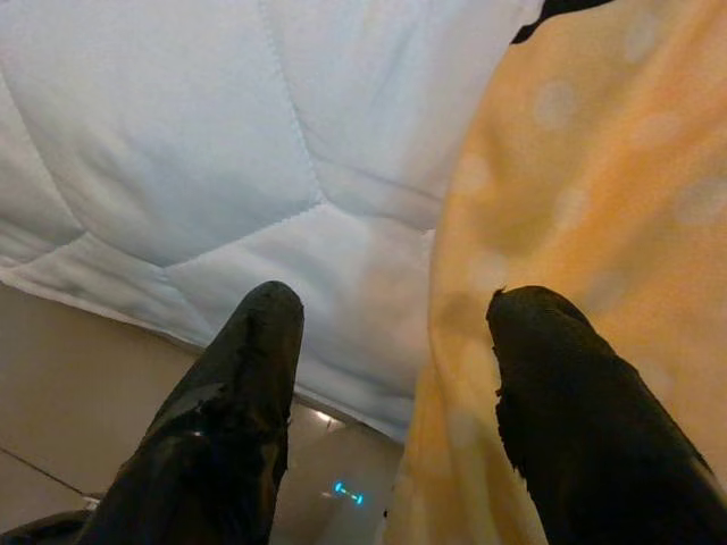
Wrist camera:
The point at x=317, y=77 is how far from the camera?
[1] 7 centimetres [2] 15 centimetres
[2]

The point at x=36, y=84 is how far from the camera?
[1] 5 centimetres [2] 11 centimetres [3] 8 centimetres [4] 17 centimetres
[4]

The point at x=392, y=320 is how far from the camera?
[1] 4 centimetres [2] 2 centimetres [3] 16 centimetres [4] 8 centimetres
[3]

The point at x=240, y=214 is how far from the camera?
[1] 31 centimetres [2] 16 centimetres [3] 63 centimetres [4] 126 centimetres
[2]

